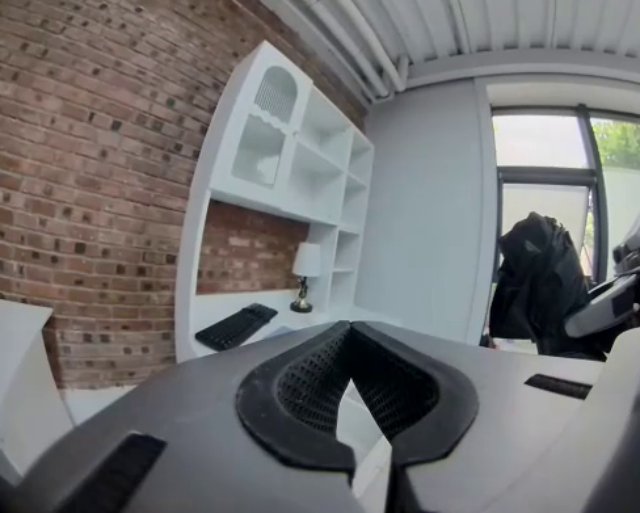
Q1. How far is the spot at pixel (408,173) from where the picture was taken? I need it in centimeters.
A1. Around 137.3 cm

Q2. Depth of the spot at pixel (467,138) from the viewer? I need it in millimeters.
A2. Around 1070 mm

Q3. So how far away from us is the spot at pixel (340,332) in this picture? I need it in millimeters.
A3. Around 105 mm

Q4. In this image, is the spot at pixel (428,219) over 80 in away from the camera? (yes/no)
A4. No

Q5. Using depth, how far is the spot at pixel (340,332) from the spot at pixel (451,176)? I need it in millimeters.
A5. Around 1539 mm

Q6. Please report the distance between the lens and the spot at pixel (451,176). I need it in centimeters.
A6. Around 116.6 cm

